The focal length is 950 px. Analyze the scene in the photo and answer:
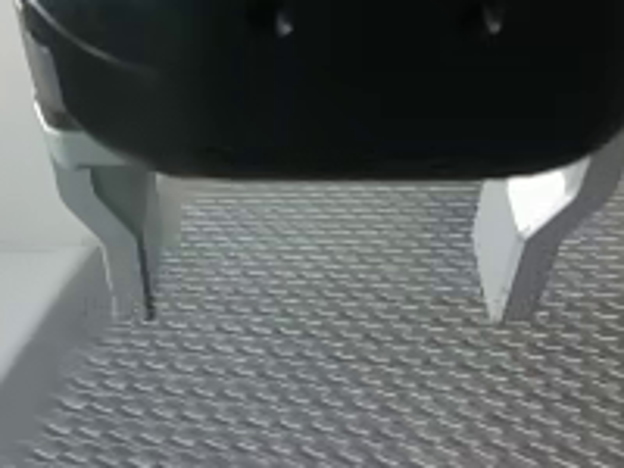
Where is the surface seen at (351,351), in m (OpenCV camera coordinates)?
(0.024, 0.073, 0.592)

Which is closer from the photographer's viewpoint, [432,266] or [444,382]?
[444,382]

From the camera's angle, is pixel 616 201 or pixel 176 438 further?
pixel 616 201

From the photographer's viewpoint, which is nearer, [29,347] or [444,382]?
[444,382]

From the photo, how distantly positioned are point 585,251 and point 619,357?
102 millimetres

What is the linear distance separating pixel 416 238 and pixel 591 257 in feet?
0.39

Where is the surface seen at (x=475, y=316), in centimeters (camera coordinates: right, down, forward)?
(10.3, 5.2, 60.4)

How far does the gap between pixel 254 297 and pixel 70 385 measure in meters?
0.14

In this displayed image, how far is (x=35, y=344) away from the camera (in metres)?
0.63

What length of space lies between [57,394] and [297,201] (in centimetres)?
24.7

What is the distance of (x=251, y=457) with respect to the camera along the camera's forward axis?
0.53 m

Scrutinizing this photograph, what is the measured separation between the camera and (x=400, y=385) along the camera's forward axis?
1.843 ft

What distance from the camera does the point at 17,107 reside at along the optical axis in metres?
1.82

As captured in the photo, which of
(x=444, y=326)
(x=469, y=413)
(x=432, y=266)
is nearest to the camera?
(x=469, y=413)

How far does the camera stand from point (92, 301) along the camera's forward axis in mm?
667

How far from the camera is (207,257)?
69.4 centimetres

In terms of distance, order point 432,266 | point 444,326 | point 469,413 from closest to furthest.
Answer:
1. point 469,413
2. point 444,326
3. point 432,266

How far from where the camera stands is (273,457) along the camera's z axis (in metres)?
0.53

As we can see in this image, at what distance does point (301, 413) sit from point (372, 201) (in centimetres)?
22.2

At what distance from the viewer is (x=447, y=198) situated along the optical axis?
71.8 cm

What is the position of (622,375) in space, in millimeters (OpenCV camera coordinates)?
(175, 80, 547)

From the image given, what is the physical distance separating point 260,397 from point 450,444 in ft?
0.38

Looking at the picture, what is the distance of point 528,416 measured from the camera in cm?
53.1
